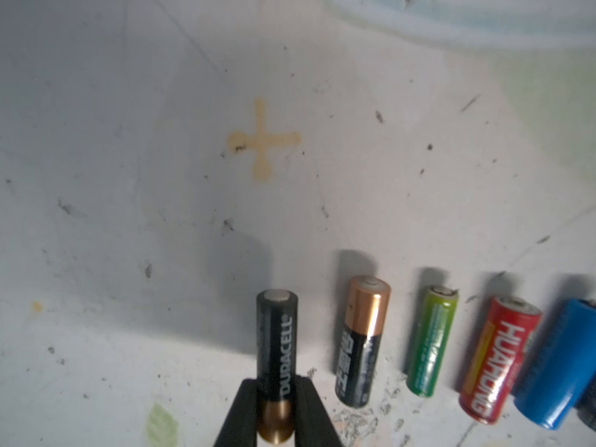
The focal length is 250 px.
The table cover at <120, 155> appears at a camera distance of 8.3 centimetres.
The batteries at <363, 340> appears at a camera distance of 9.0 centimetres.
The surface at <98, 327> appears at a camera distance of 9.8 centimetres.
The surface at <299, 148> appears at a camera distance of 8.6 centimetres.
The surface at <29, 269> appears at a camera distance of 9.0 centimetres.
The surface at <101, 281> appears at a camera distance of 9.3 centimetres.
